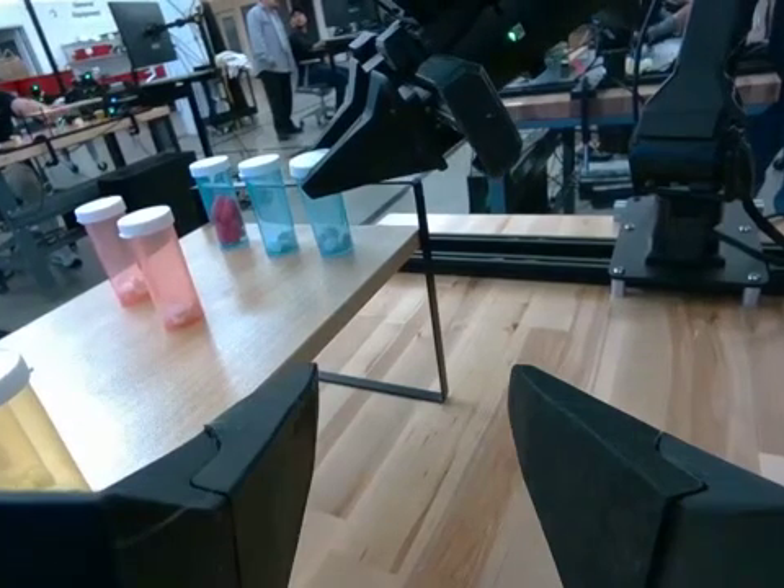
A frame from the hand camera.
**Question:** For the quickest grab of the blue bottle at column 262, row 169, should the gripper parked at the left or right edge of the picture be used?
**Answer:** left

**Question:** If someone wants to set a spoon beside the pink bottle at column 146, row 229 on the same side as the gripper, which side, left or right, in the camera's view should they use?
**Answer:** right

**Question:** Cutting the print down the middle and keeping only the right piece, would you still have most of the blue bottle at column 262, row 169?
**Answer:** no

